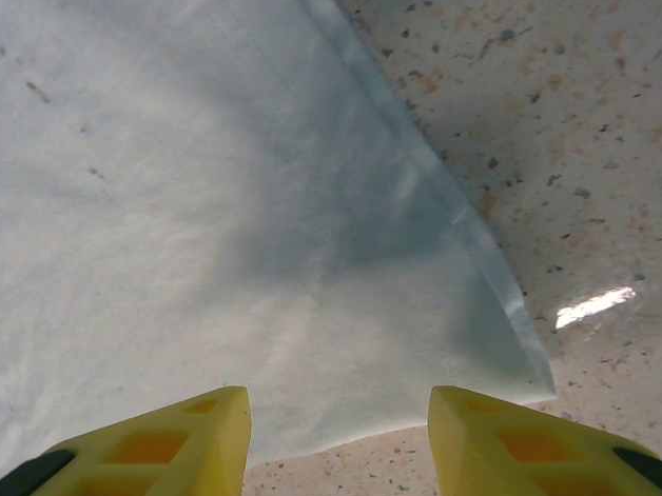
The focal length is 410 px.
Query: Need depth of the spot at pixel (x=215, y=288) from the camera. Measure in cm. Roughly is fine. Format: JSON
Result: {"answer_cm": 13}
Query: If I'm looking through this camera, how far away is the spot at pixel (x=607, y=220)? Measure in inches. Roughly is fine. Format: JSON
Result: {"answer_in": 4}
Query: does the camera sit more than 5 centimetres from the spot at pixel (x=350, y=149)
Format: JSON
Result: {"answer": true}
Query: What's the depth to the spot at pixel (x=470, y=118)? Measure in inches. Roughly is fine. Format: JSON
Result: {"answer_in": 4}
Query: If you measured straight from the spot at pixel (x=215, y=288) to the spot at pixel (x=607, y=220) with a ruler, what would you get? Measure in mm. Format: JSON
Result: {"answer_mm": 109}
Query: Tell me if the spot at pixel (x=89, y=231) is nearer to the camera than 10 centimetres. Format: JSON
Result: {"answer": false}
